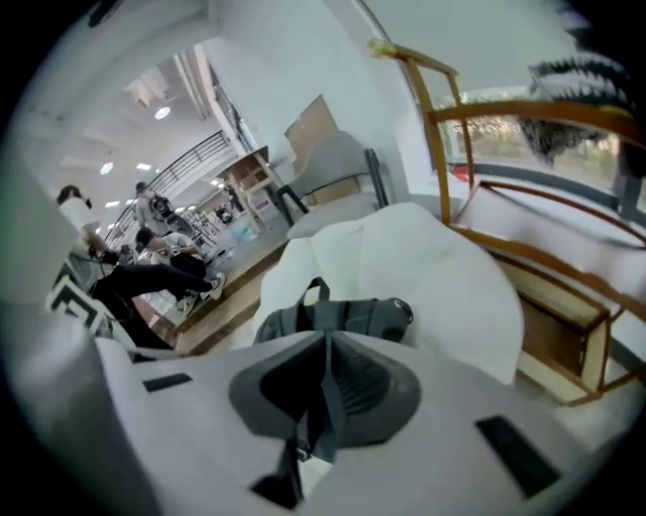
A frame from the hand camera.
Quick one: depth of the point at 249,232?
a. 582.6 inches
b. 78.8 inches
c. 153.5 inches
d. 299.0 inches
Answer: b
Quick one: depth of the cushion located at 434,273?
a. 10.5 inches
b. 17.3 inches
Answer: a
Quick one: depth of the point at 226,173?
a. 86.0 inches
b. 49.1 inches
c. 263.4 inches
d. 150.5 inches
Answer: b
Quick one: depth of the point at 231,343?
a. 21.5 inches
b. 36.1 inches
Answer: b
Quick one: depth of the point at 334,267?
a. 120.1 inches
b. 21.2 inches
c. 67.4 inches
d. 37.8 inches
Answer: b
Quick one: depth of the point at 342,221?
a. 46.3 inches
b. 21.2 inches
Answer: b
